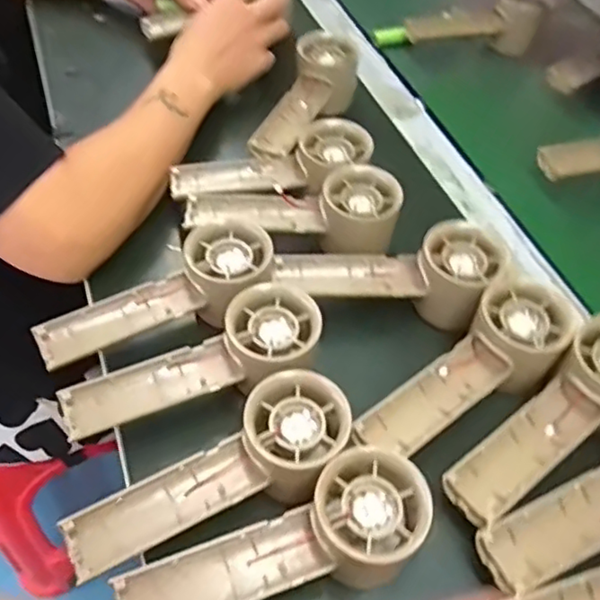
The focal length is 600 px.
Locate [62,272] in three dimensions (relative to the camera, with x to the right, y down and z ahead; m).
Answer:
(-0.168, -0.019, 0.427)

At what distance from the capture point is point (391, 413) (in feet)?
1.200

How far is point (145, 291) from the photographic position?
1.319 feet

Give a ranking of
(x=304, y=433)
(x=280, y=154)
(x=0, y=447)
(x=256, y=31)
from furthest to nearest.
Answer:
(x=0, y=447) → (x=256, y=31) → (x=280, y=154) → (x=304, y=433)

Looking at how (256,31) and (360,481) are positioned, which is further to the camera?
(256,31)

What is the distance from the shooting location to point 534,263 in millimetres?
475

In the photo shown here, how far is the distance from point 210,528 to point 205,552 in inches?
0.47

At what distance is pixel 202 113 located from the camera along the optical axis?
20.81 inches

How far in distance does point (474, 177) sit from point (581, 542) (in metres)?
0.320

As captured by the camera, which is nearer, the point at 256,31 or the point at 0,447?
the point at 256,31

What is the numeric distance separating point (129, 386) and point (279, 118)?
0.285 metres

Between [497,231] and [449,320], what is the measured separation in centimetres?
12.7

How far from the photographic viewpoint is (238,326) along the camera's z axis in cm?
36.4

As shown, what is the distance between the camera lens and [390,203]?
43.3 centimetres

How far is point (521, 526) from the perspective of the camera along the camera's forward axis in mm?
320

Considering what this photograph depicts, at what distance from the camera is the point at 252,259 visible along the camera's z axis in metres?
0.403

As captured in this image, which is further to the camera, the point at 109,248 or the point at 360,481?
the point at 109,248

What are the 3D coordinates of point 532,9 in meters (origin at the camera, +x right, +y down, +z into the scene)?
(0.254, -0.318, 0.661)

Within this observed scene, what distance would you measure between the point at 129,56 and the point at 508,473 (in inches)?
21.85

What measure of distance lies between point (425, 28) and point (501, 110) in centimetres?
12.1

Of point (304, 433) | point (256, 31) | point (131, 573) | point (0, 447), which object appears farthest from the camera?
point (0, 447)

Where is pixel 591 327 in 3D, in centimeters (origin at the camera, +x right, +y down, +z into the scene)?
(18.1, 1.7, 37.4)

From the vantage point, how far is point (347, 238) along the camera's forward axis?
1.445ft
